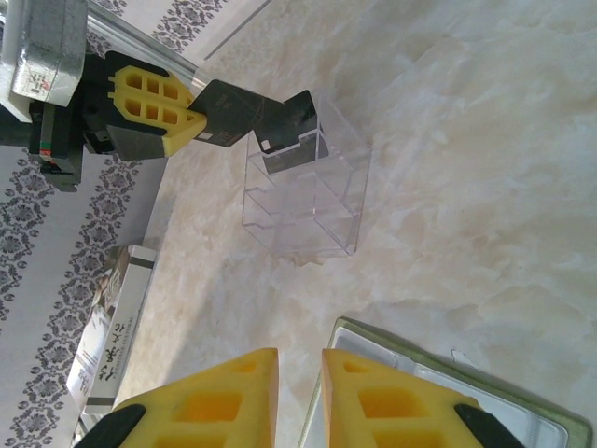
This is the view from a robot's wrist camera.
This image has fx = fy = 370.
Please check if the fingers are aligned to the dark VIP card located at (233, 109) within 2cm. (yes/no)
no

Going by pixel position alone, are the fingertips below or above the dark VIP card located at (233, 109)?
below

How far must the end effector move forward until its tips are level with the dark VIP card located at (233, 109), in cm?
roughly 20.2cm

